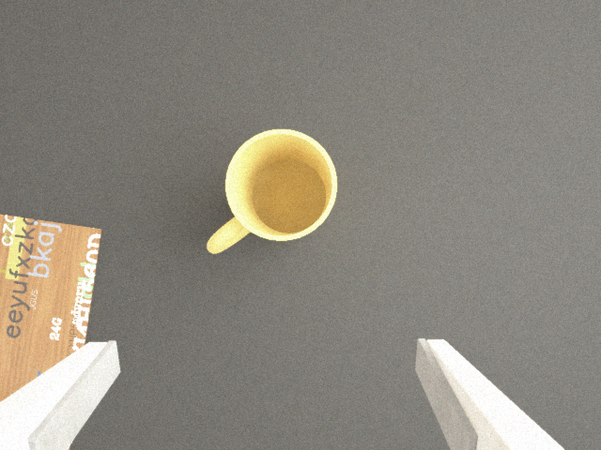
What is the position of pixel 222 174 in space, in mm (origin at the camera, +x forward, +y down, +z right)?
(363, -45, -70)

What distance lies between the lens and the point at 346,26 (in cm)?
36.1

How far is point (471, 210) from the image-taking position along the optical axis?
358 millimetres

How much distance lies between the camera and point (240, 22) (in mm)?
363

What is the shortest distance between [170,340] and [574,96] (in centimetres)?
41.6

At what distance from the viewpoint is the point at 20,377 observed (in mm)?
365

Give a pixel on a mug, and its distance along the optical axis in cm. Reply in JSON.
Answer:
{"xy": [277, 188], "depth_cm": 35.8}

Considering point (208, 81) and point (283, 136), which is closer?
point (283, 136)

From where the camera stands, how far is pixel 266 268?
36.2 centimetres

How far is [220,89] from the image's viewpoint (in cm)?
36.3

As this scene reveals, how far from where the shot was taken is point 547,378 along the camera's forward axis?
35.6 centimetres

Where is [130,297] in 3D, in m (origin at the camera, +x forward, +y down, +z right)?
(0.365, 0.065, -0.152)

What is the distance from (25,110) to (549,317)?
501 mm

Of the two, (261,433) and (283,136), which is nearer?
(283,136)

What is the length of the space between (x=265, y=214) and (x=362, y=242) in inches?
3.50

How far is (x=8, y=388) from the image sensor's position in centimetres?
36.5

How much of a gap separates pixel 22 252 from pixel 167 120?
0.18 m
